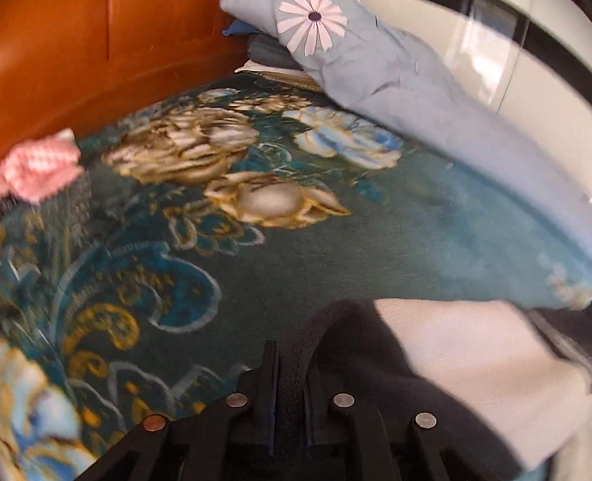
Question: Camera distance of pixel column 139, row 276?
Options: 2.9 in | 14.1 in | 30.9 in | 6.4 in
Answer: 6.4 in

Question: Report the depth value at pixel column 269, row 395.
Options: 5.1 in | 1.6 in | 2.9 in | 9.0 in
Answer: 2.9 in

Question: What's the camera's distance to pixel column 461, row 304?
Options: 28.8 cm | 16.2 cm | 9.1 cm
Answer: 16.2 cm

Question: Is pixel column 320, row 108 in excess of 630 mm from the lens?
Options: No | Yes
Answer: No

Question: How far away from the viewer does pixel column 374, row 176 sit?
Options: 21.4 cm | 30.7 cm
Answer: 30.7 cm

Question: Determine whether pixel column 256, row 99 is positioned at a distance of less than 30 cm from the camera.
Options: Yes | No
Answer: No

